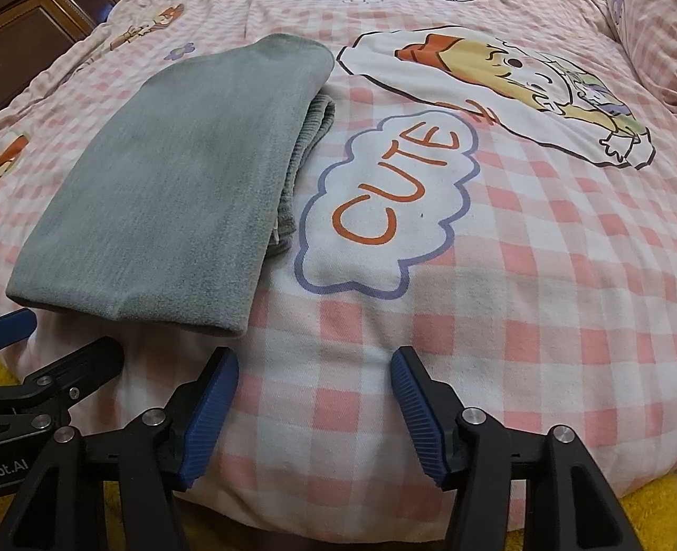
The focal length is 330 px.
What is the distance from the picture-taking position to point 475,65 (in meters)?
0.24

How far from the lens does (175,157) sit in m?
0.13

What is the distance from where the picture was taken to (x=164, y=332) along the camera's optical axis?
12.2 centimetres

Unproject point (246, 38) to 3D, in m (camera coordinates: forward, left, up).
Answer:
(0.354, 0.124, 0.333)

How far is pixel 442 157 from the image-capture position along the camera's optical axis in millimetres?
160

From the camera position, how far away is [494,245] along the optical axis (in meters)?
0.13

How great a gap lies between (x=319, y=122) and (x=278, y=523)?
0.655 feet

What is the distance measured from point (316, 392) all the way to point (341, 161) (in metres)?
0.12

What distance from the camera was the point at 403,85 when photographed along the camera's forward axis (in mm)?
211

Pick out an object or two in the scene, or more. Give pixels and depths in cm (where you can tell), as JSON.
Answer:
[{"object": "dark wooden headboard", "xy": [10, 31]}, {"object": "bed cover", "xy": [527, 259], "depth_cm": 12.2}]

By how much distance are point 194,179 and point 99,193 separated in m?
0.06

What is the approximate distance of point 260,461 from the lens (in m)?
0.10

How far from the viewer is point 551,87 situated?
0.23 metres

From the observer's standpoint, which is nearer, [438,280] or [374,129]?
[438,280]

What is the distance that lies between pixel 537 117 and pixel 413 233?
160mm

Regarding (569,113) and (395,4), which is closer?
(569,113)

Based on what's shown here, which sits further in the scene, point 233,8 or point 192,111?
point 233,8

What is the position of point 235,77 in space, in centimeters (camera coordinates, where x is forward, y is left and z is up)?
(16.5, 6.1, 12.1)
